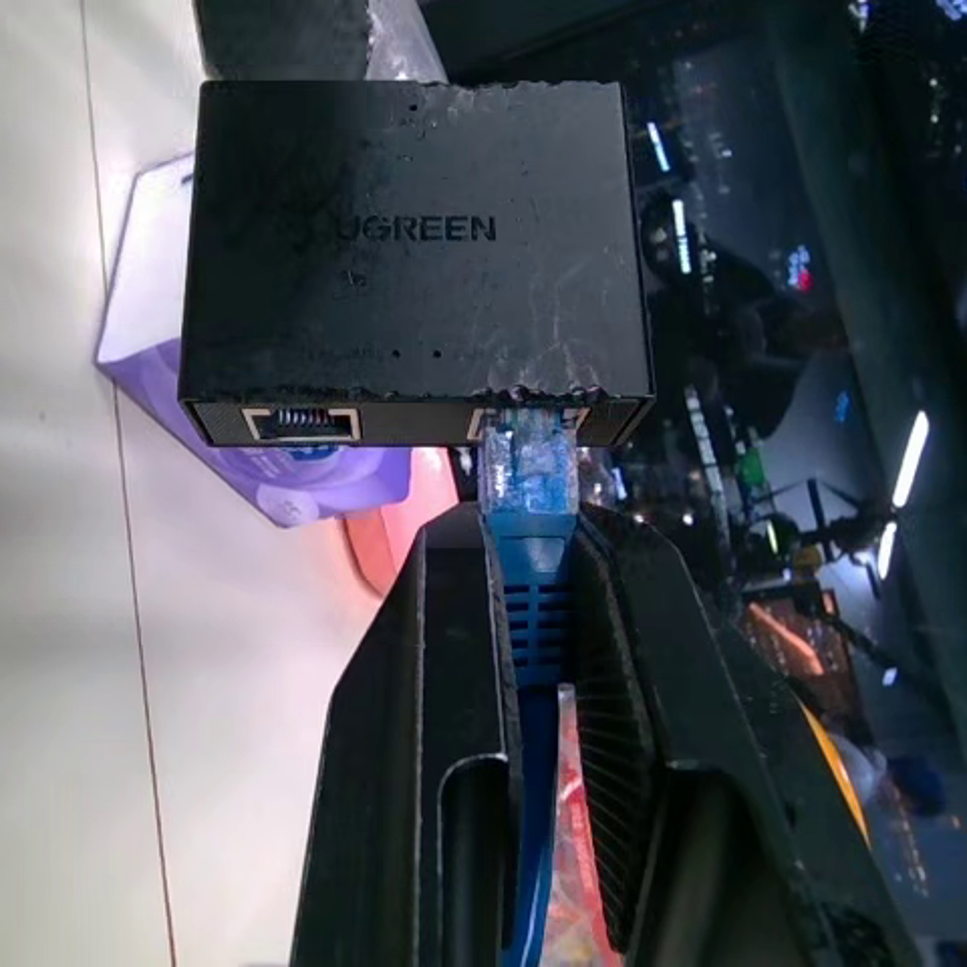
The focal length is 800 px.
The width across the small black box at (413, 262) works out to 5.6 centimetres.
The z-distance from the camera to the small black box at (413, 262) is 9.7 centimetres.
